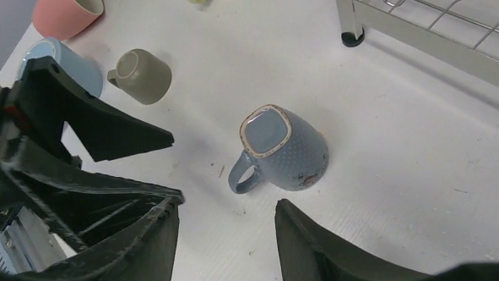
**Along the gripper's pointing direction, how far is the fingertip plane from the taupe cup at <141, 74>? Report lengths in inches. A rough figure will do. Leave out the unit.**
11

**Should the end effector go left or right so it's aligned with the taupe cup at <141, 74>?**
left

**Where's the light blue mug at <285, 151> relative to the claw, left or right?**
right

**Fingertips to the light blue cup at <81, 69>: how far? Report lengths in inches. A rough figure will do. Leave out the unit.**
17

